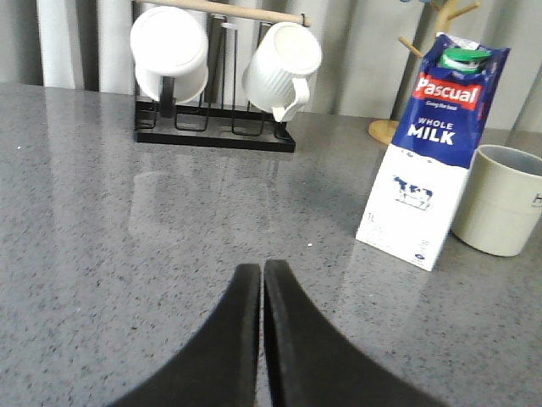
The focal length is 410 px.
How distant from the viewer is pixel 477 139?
0.341m

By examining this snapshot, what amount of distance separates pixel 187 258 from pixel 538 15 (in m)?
0.821

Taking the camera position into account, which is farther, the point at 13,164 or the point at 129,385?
the point at 13,164

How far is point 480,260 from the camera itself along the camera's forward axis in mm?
424

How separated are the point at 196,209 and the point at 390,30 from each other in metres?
0.544

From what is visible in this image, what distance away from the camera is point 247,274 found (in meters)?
0.106

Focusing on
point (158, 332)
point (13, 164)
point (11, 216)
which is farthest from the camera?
point (13, 164)

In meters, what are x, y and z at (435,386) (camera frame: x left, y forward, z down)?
(-0.110, 0.279, 0.134)

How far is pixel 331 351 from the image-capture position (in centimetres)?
7.2

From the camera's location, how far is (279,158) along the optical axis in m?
0.576

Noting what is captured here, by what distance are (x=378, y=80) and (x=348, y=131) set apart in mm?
152

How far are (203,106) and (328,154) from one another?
0.230m

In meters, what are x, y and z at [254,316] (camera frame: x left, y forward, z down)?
(0.004, 0.087, 0.028)

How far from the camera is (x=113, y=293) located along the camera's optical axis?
0.994ft

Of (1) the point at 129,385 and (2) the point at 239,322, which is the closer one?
(2) the point at 239,322

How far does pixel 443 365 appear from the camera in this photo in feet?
0.967

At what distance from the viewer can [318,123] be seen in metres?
0.740

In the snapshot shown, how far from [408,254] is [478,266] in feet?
0.255

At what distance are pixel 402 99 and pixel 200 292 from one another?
65.2cm

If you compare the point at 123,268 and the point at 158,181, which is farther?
the point at 158,181

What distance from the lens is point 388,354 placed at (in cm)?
29.6

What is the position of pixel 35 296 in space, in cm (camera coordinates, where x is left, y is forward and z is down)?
(16.3, 28.9, 7.7)

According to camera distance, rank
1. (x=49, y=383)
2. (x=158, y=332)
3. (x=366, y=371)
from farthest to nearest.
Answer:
(x=158, y=332)
(x=49, y=383)
(x=366, y=371)
